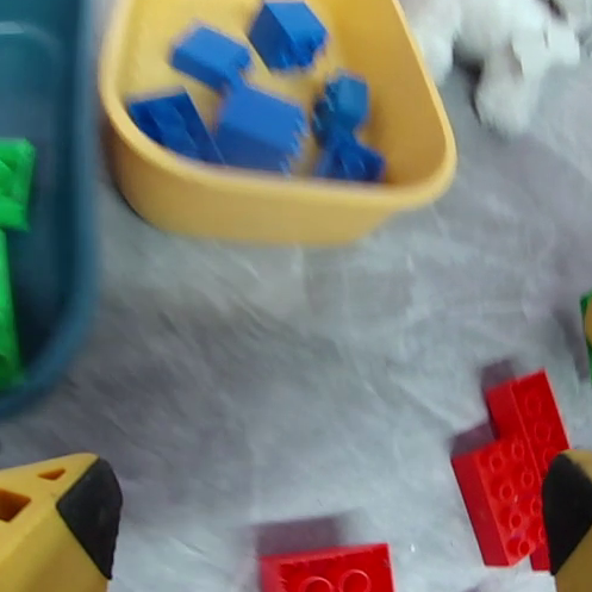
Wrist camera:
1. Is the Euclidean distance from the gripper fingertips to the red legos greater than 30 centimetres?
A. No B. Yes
A
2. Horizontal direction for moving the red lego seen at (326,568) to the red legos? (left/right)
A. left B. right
B
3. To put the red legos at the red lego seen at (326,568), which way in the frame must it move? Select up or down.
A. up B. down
B
